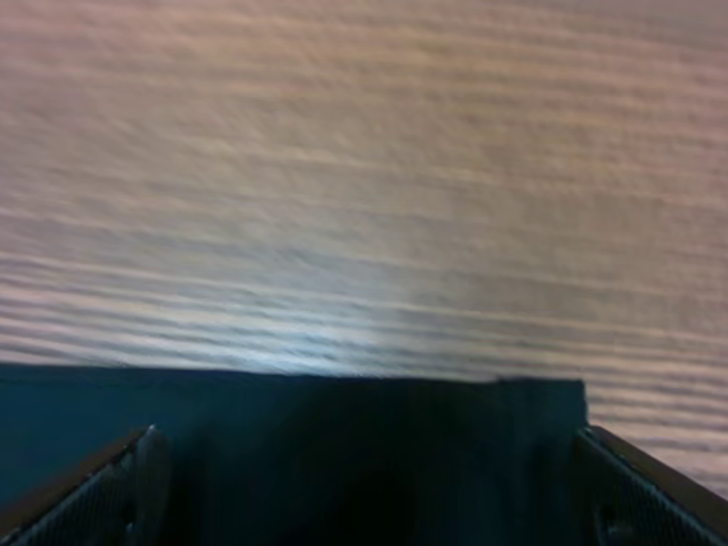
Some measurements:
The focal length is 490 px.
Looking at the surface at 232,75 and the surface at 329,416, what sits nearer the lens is the surface at 329,416.
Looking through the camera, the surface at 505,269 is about 14.9 cm away.
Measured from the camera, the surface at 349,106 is 16.5 cm away.
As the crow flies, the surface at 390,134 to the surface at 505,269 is 5.8 cm.
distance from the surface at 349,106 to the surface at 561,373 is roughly 10.7 cm
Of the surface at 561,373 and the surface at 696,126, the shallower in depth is the surface at 561,373.
